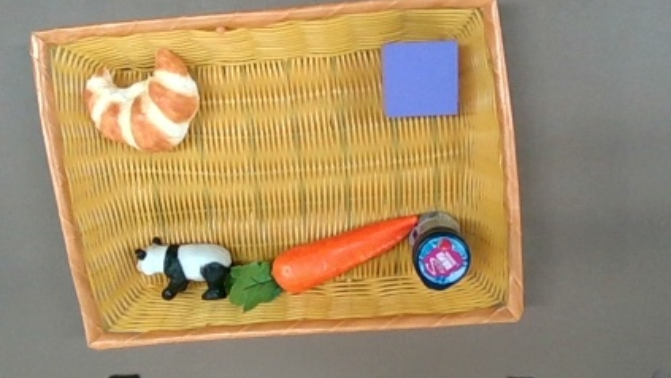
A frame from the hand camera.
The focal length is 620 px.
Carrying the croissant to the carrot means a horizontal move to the right in the frame.
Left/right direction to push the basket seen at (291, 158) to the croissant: left.
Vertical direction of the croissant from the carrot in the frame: up
